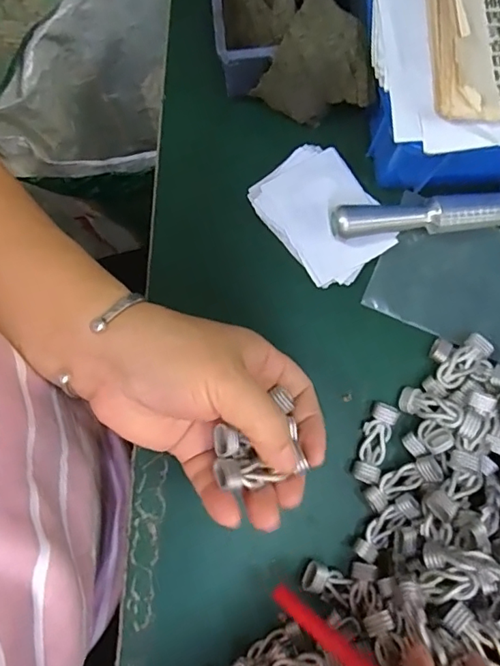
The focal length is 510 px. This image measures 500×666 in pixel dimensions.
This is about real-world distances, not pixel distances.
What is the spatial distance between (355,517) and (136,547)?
0.128 metres

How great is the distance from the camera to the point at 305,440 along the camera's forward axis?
261 millimetres

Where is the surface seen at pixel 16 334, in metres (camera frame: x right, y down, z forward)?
(-0.110, 0.000, 0.238)

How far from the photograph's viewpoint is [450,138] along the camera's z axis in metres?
0.238

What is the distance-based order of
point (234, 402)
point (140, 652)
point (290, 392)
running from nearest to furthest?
point (234, 402), point (290, 392), point (140, 652)

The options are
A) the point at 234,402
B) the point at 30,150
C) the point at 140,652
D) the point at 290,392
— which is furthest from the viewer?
the point at 30,150

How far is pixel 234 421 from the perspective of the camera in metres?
0.228

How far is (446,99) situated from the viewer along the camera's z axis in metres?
0.228

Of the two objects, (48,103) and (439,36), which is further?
(48,103)

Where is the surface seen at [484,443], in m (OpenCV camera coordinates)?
(0.129, 0.060, 0.288)

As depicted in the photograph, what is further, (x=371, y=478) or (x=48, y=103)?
(x=48, y=103)

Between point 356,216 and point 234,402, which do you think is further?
point 356,216

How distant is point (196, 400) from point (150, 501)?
0.366 ft

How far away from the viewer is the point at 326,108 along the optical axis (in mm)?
318

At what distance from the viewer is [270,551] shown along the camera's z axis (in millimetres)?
308

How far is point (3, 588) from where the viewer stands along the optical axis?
0.215m

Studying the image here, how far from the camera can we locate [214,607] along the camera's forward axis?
303mm

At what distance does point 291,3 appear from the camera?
27.9 cm

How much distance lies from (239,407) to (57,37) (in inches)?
18.98

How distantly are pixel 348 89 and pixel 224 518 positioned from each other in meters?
0.245

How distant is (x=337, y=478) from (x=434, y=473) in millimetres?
55

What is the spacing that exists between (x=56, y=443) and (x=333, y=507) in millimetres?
161

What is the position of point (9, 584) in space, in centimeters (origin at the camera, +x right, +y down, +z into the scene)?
(-10.0, 10.4, 21.8)
